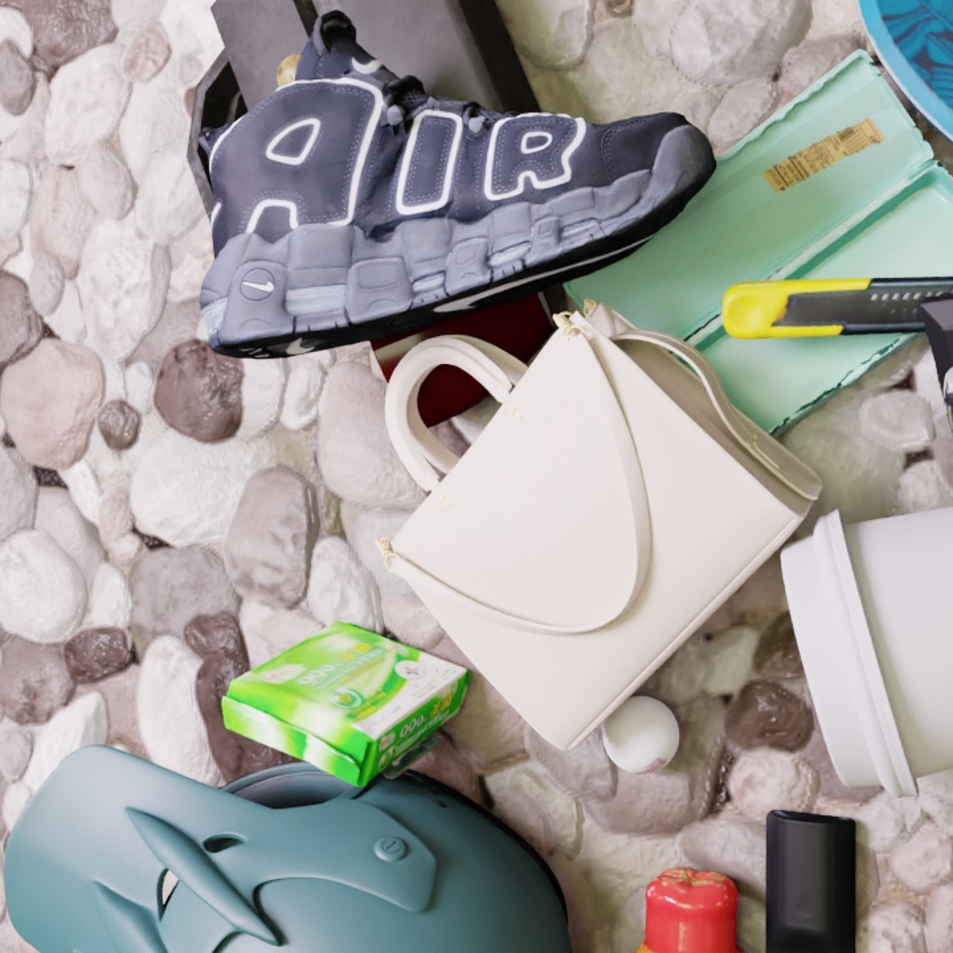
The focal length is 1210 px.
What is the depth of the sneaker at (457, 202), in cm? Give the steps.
Edge pixels: (212, 238), (712, 147)
True size across the line of sight ≈ 24.0 cm
Apparent size = √((712 - 212)² + (238 - 147)²) = 508 px
Distance from the camera = focal length · true size / apparent size = 1210 · 24.0 / 508 = 57.2 cm
